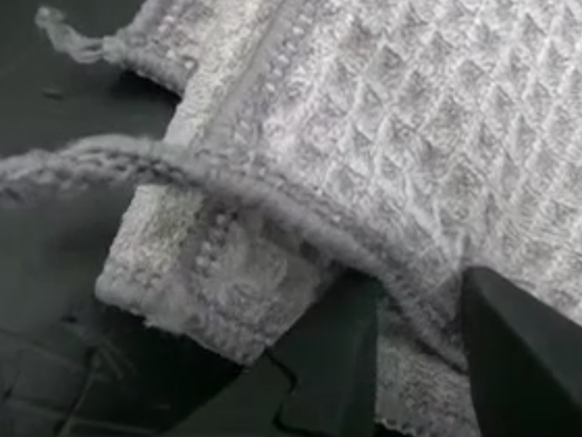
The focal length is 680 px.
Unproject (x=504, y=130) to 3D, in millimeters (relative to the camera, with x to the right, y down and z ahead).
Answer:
(37, -15, 113)

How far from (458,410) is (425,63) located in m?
0.057

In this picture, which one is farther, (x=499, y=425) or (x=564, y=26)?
(x=564, y=26)

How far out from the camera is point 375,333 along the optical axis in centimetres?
9.0

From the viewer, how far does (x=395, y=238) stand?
0.102 meters

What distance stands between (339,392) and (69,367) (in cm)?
5.9

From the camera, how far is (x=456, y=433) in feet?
0.344

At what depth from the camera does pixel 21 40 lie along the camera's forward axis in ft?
0.390

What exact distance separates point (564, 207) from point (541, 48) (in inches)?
1.13

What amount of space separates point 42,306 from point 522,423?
76 mm

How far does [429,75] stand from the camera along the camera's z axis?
110mm

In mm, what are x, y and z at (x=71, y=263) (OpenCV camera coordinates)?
(-35, 7, 114)

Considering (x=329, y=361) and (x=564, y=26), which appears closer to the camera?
(x=329, y=361)

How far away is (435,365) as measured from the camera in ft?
0.351

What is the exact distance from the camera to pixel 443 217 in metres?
0.108

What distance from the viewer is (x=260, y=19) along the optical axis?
0.361 feet

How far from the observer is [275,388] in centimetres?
6.8

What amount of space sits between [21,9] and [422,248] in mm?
80

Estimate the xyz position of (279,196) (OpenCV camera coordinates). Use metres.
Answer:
(-0.001, -0.003, 0.098)

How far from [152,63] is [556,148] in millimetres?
72
